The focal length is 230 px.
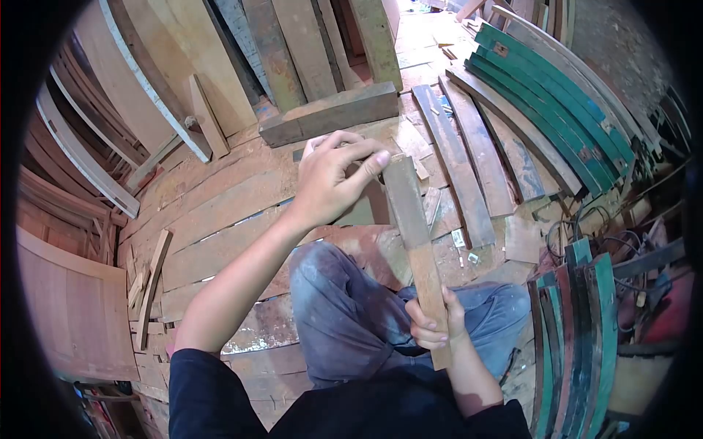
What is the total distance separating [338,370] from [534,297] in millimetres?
660

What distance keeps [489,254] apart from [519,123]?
51.9 centimetres

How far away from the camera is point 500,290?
19.22 inches

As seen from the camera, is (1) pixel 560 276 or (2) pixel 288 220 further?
(1) pixel 560 276

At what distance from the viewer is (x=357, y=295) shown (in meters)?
0.498

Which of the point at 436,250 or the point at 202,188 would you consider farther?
the point at 202,188

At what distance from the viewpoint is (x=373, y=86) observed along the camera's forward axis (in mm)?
797

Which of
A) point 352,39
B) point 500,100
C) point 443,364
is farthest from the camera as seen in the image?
point 352,39

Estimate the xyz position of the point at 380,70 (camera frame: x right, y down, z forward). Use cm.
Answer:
(8.9, -60.8, 79.3)

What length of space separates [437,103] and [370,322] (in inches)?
35.40

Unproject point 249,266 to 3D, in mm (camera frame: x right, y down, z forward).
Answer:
(-119, 55, 218)

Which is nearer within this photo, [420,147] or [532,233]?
[532,233]

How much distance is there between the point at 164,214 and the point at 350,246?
4.016 ft

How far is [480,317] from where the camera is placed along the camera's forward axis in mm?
463

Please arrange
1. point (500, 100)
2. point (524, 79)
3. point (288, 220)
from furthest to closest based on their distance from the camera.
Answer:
point (500, 100)
point (524, 79)
point (288, 220)

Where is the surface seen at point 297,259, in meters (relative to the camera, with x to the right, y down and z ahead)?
(-0.137, 0.098, 0.476)

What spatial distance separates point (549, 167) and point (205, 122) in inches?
60.28

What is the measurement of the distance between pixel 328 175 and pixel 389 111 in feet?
2.486

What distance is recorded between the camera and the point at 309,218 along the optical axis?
23.6 centimetres

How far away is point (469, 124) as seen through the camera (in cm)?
78.3

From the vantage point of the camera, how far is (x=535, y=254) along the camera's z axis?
61.6 cm

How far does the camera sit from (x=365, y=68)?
40.98 inches

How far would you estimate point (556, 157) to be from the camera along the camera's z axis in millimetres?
554
